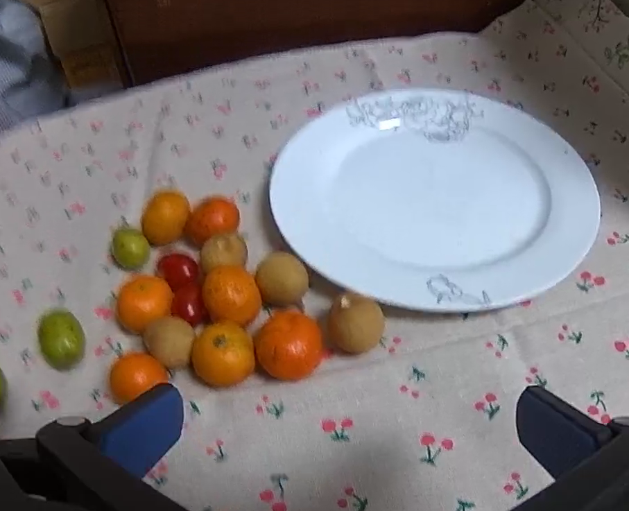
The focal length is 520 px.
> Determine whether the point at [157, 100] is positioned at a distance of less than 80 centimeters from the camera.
Yes.
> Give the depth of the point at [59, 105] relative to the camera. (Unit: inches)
Approx. 26.6 inches.
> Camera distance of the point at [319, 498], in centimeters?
Approx. 20.3 centimeters.
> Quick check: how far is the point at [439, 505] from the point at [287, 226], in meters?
Approx. 0.172 meters.
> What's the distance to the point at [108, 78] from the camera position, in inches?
Approx. 25.7 inches.
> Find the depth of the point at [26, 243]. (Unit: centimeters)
Approx. 34.0 centimeters.
